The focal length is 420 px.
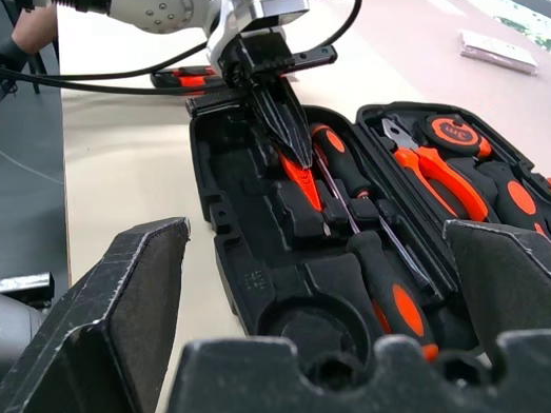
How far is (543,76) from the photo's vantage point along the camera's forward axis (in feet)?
2.224

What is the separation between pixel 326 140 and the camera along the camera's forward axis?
0.343 metres

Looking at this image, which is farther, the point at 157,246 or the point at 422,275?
the point at 422,275

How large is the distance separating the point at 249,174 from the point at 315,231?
0.252 ft

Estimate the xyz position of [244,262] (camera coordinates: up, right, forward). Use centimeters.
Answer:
(-3.3, -1.7, 24.1)

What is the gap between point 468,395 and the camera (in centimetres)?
4.3

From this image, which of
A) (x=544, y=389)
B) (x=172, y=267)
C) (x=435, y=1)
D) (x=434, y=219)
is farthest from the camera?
(x=435, y=1)

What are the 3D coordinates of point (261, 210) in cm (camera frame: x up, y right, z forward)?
(-0.3, -0.9, 29.2)

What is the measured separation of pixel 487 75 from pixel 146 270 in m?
0.683

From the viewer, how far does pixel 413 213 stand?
0.286 m

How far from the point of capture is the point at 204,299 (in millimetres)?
244

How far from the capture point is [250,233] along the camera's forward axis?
0.273m

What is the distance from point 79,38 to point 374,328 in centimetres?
45.1

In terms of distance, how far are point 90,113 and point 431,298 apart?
0.316m

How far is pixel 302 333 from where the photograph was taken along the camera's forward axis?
0.216m

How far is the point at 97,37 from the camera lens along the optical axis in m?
0.485

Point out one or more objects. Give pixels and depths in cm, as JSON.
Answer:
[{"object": "black-and-orange utility knife", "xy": [184, 77], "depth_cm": 40.0}]

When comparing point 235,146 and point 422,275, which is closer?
point 422,275
